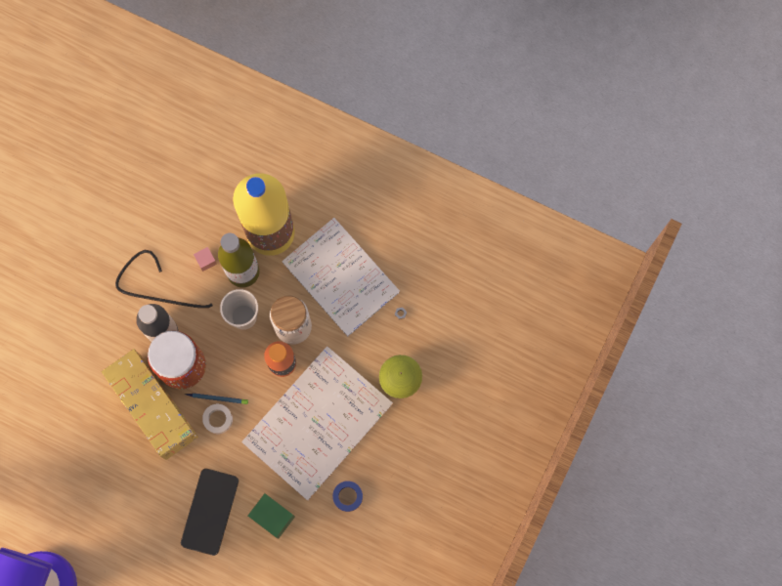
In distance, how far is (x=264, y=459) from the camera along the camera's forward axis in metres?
2.604

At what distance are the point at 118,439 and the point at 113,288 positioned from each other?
0.272 meters

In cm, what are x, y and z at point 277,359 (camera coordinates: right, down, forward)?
(-19.4, 11.4, 253.2)

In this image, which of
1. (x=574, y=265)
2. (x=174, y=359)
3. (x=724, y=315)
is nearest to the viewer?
(x=174, y=359)

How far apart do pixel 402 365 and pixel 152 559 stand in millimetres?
550

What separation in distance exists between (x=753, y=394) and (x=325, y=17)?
1.414 metres

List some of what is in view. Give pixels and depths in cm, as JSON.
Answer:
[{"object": "bottle", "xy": [238, 261], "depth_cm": 251.7}]

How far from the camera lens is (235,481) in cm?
259.9

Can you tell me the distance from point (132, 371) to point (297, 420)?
0.986 feet

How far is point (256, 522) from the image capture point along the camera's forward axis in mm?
2532

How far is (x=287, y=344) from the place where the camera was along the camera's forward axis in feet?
8.444

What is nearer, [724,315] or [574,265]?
[574,265]

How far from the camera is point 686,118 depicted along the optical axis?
12.150ft

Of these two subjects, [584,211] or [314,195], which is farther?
[584,211]

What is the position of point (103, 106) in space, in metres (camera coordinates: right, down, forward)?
(-0.533, -0.345, 2.745)

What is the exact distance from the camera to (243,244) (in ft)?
8.277

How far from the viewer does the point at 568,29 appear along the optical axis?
375.0cm

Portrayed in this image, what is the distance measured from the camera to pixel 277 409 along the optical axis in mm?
2621
